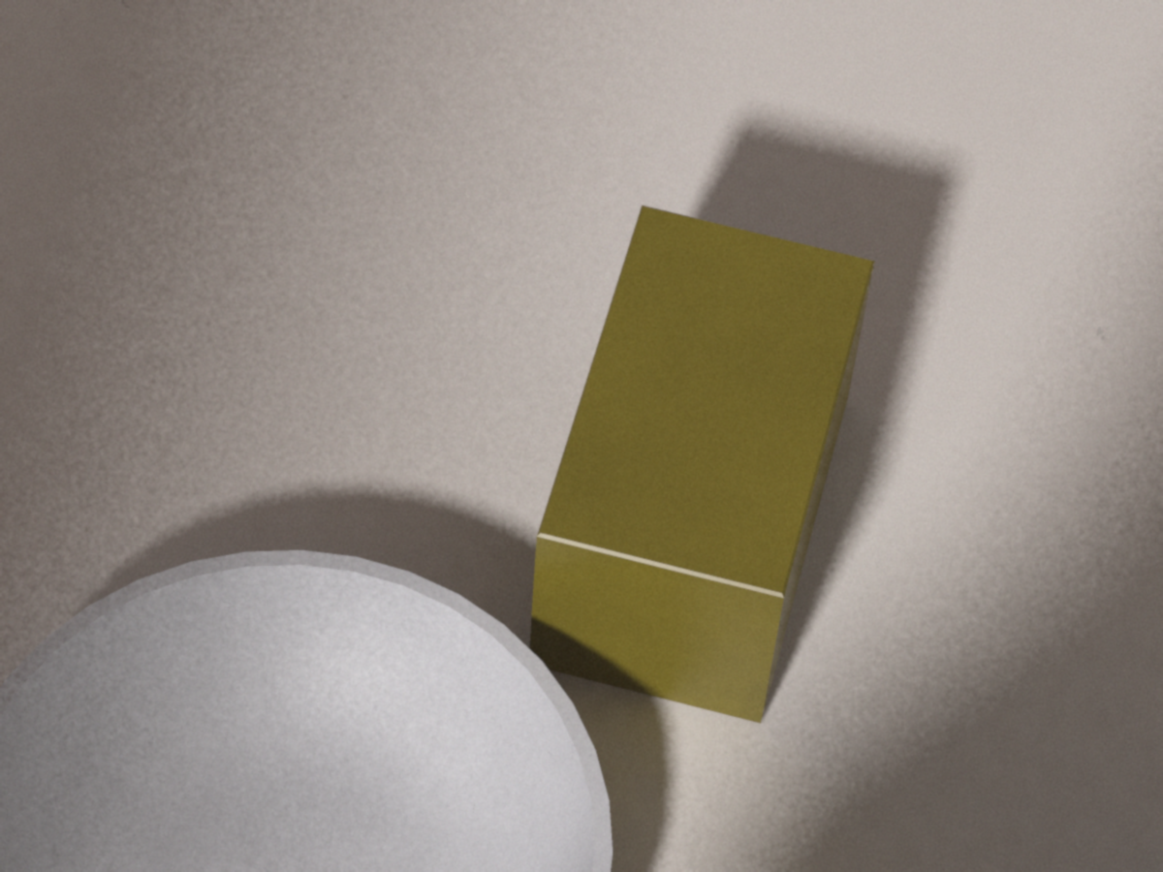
Q: How far is the point at (1003, 285) to the block at (697, 463)?
A: About 107 millimeters.
Q: what depth is the block at (697, 463) at
A: About 615 millimeters.
Q: what is distance between the point at (964, 179) and the point at (137, 850)
A: About 216 millimeters.
